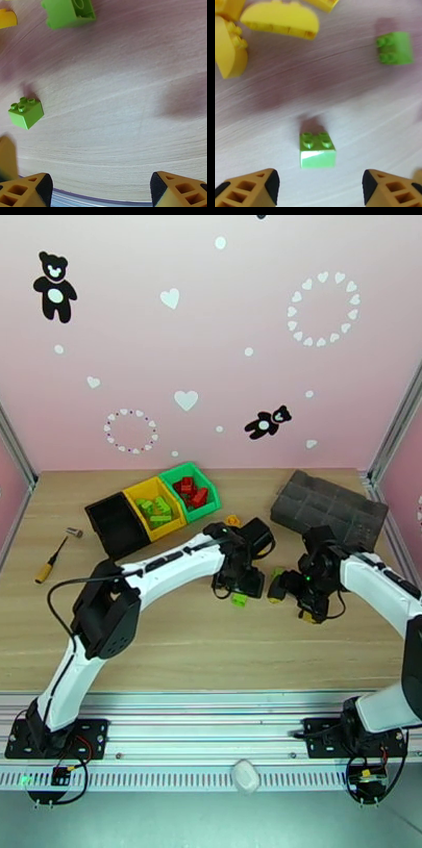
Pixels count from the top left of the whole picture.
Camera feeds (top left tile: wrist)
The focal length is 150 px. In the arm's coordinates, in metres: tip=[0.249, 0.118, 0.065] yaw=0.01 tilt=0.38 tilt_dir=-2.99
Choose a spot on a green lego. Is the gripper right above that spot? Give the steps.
Green lego: at (25, 112)
Spot straight below the gripper: (124, 131)
Error right in the picture ≈ -0.098 m
Error up in the picture ≈ 0.015 m
Picture right, in the arm's axes = (cos(yaw), sin(yaw)) = (cos(0.01), sin(0.01)) = (1.000, 0.010)
Picture up, in the arm's axes = (-sin(yaw), cos(yaw)) = (-0.010, 1.000)
Move = error right * picture right + error up * picture up = -0.098 * (1.000, 0.010) + 0.015 * (-0.010, 1.000) = (-0.098, 0.014) m
New position = tip + move = (0.249, 0.118) + (-0.098, 0.014) = (0.151, 0.132) m
Length of the move = sqrt((-0.098)^2 + 0.014^2) = 0.099 m
Lined up (within 0.02 m)? 0.099 >= 0.02, so no
